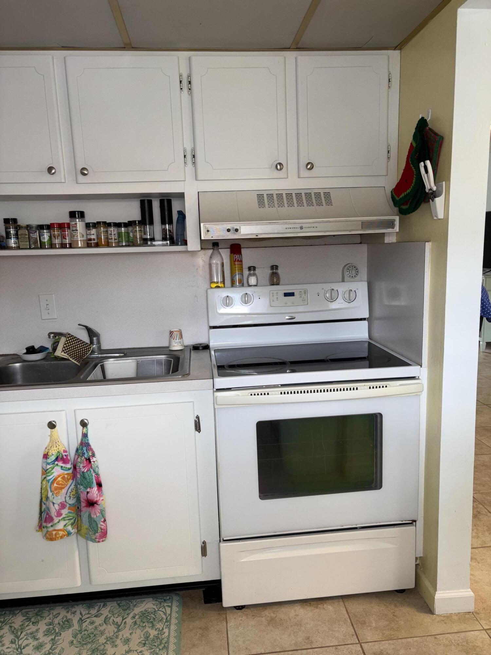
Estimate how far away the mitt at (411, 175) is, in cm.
179.4
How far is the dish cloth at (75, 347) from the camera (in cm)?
209.2
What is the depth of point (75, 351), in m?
2.052
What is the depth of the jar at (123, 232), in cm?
207.4
